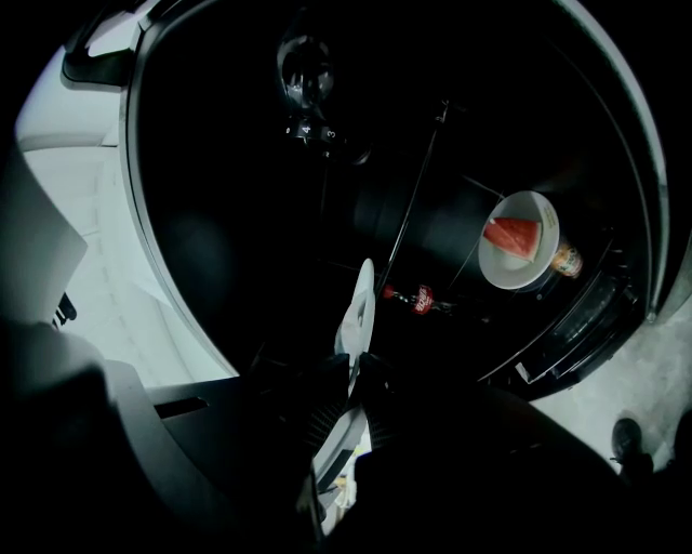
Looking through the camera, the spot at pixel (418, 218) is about 0.29 m away.
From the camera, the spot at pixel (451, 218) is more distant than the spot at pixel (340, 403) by 0.18 m.
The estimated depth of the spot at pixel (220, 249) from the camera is 0.11 m.
